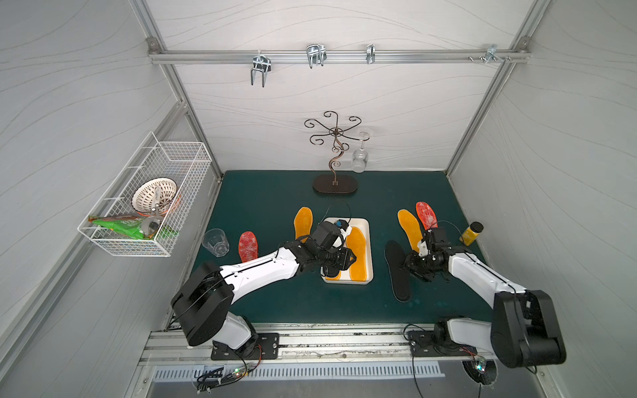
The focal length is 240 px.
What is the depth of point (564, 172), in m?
0.682
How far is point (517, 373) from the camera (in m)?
0.714
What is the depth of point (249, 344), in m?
0.647
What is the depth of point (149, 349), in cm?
76.0
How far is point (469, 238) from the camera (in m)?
0.945
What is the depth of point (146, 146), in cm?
76.2
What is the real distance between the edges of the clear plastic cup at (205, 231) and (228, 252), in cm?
12.2
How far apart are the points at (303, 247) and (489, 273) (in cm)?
43.5
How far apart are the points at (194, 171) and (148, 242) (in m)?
0.246
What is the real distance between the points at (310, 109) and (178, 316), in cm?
83.4
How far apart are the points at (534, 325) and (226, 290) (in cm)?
58.6
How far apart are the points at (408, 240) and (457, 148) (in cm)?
52.9
